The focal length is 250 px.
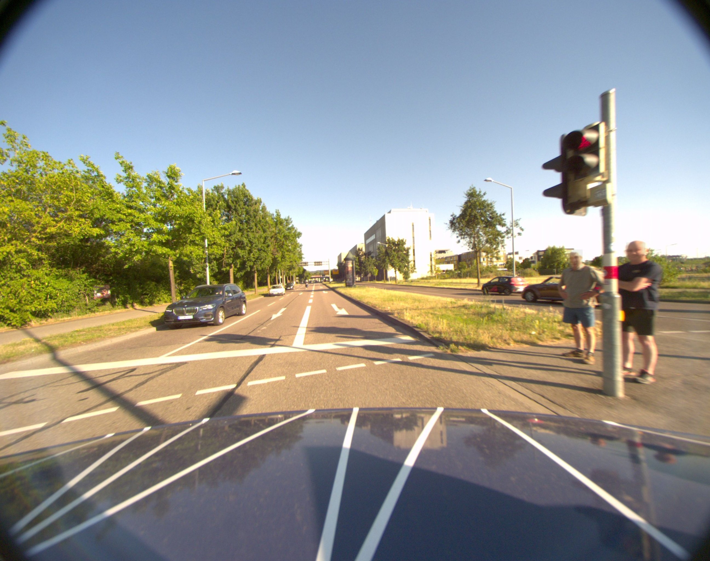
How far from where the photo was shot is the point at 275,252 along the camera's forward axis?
42.5 meters

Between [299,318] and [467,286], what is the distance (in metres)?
22.9

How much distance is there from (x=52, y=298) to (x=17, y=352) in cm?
677

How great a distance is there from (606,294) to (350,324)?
6.56 m

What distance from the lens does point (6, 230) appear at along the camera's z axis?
39.0ft

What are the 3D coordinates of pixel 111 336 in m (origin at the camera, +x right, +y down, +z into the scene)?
(-9.00, 1.96, 9.15)

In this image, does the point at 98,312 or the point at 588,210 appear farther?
the point at 98,312

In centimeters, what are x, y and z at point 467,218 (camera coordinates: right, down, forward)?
(1167, -681, 2620)

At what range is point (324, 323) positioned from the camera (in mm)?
9832

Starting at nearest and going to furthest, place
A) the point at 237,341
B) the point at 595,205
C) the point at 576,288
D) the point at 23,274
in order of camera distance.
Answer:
the point at 595,205 → the point at 576,288 → the point at 237,341 → the point at 23,274

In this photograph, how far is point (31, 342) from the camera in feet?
26.8

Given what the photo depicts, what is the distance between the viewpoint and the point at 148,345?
8.03 m

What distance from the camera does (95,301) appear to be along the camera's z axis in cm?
1490

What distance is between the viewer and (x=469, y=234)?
102 feet

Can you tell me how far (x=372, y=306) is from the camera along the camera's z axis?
458 inches

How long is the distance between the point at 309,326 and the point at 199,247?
12.6 m

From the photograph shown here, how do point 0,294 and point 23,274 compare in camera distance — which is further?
point 23,274

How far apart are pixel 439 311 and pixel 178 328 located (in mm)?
10528

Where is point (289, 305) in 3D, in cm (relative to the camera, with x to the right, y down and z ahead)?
(-487, 161, 1812)

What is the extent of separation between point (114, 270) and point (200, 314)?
40.6 ft

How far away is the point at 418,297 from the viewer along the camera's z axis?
47.8 ft

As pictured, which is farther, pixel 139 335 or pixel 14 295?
pixel 14 295

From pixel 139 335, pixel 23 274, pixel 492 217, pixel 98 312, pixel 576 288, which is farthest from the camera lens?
pixel 492 217
